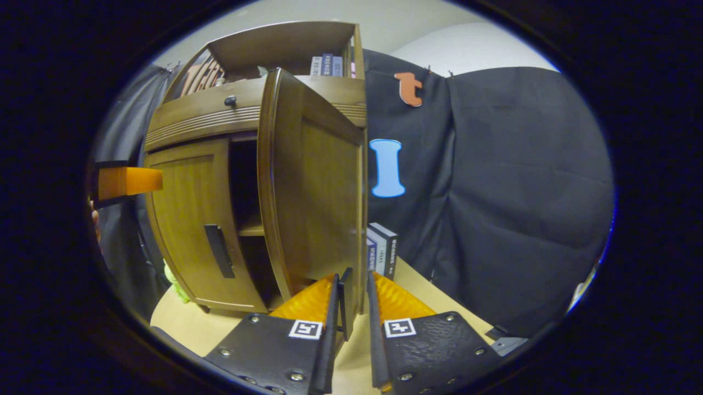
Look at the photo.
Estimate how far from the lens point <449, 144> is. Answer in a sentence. The camera is separated from point <449, 144> by 885 mm.
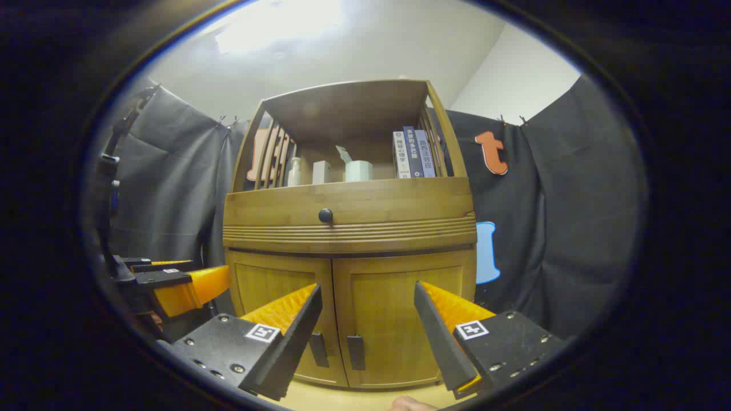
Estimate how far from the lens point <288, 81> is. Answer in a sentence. The camera is separated from point <288, 81> by 1572 mm.
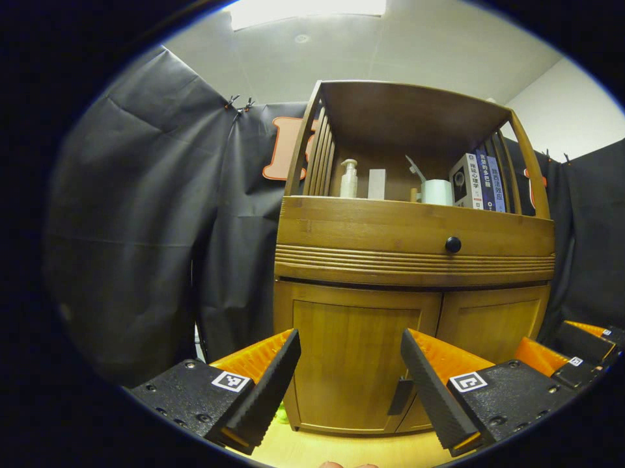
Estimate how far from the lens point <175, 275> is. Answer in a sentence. The camera is separated from point <175, 275> by 504 mm.
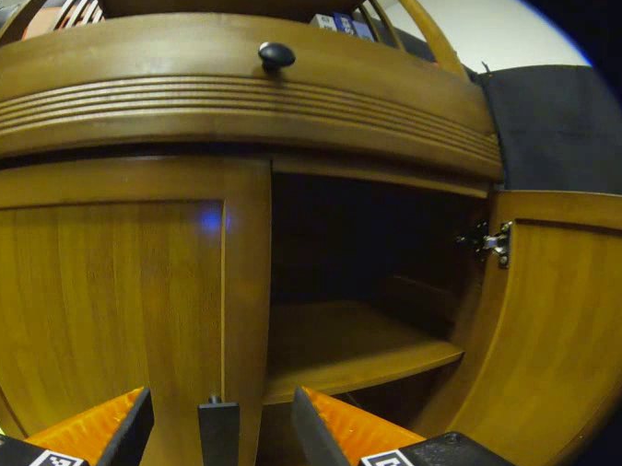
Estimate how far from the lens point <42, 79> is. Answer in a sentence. The camera is separated from point <42, 79> by 114 mm.
